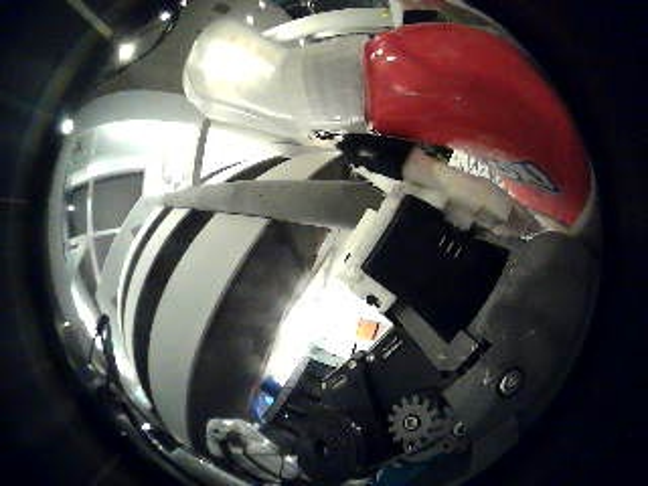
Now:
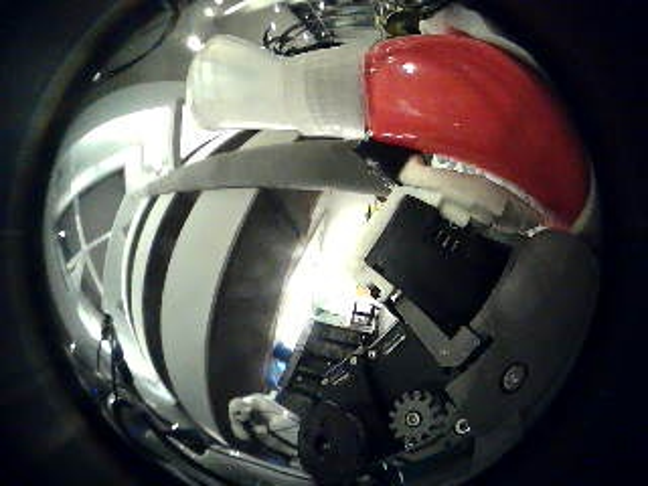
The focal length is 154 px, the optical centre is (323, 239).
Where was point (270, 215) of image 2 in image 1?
[277, 246]
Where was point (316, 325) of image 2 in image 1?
[312, 363]
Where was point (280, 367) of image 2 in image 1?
[267, 401]
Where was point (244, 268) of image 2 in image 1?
[244, 293]
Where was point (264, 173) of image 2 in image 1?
[275, 203]
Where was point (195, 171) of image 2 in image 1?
[211, 192]
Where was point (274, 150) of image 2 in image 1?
[288, 184]
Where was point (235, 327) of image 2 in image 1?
[227, 350]
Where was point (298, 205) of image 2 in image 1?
[306, 241]
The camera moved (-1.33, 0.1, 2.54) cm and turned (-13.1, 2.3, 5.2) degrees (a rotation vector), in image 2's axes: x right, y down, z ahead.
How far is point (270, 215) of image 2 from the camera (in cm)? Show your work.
In image 1: (277, 246)
Lens distortion: small
Without the rotation = (277, 246) rotated by (13.1, -2.3, -5.2) degrees = (269, 215)
Shift in x = 269 - 270 = -1 px, too small to triangulate
Depth: about 220.6 cm
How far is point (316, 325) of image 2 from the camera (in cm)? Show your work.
In image 1: (312, 363)
Lens distortion: too large to triangulate
Depth: about 369.0 cm
